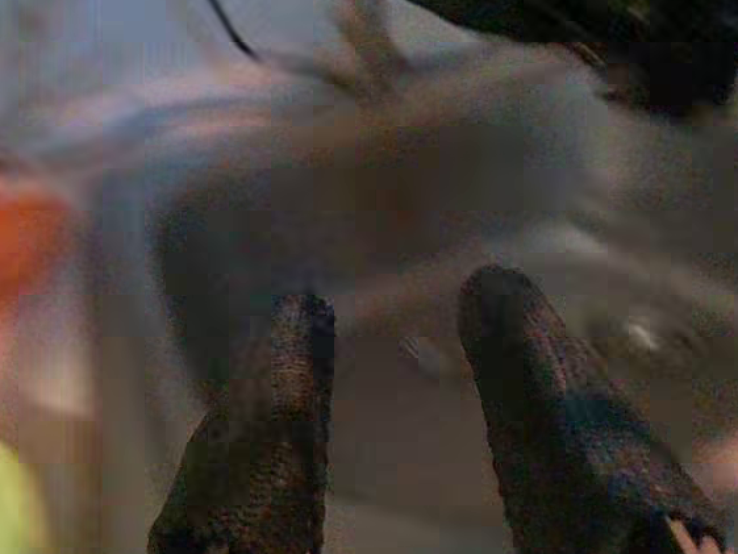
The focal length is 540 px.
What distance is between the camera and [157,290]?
0.24 metres

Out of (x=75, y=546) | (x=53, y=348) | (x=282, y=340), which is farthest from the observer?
(x=53, y=348)

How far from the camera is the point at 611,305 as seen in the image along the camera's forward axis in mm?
480

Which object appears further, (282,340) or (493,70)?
(493,70)

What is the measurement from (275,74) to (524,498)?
45.2 cm

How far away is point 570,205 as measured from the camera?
1.749ft

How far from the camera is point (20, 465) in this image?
15.5 cm

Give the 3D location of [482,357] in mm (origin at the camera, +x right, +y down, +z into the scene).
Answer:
(18, 13, 85)

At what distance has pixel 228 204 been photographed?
0.39m

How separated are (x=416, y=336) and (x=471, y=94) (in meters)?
0.21

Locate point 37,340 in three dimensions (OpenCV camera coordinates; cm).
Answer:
(-13.7, 2.6, 21.6)

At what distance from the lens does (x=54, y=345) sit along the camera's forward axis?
0.693 feet

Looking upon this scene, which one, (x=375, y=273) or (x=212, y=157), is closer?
(x=212, y=157)

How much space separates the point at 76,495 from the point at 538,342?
5.47 inches

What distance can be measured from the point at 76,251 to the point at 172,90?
21.2cm

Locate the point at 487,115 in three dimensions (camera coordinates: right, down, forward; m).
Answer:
(0.106, -0.144, 0.475)

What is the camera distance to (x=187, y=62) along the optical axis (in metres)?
0.43

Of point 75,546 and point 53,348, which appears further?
point 53,348

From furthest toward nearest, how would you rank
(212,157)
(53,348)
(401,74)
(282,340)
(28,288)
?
1. (401,74)
2. (212,157)
3. (28,288)
4. (53,348)
5. (282,340)

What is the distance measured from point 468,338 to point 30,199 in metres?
0.30

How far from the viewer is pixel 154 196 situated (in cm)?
33.5

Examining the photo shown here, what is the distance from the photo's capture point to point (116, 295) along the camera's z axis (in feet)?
0.78
